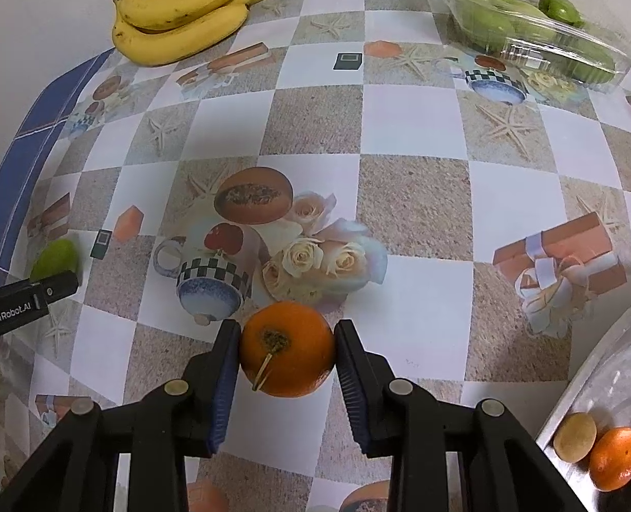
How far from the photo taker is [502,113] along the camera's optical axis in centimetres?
17.3

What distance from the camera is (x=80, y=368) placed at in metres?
0.182

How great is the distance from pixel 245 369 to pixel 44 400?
24.3 cm

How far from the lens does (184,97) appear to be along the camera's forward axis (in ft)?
0.788

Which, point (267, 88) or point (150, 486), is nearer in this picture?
point (150, 486)

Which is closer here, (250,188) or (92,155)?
(250,188)

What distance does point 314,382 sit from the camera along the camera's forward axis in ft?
0.351

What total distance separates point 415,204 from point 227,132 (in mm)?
143

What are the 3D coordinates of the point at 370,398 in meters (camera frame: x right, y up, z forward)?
(0.015, -0.036, 0.073)

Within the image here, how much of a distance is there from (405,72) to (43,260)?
32.2 centimetres

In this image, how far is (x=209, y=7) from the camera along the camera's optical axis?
228 mm

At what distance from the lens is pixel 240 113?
0.710ft

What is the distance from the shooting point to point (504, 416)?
62 mm

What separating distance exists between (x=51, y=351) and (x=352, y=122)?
1.003 feet

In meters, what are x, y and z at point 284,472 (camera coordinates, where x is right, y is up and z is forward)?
(-0.013, -0.116, 0.139)

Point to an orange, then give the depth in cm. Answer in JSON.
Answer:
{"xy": [288, 352], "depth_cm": 9.9}

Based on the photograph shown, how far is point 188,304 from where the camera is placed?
7.08 inches

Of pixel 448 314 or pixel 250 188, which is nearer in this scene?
pixel 448 314
